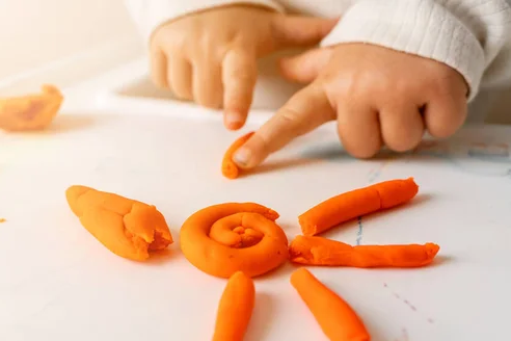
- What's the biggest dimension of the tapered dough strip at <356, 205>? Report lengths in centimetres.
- The longest visible dimension of the tapered dough strip at <356, 205> is 5 cm.
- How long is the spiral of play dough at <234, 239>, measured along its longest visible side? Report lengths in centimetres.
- Lengthwise, the spiral of play dough at <234, 239> comes in at around 4 cm.
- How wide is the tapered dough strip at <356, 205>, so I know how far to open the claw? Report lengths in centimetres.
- The breadth of the tapered dough strip at <356, 205> is about 1 cm.
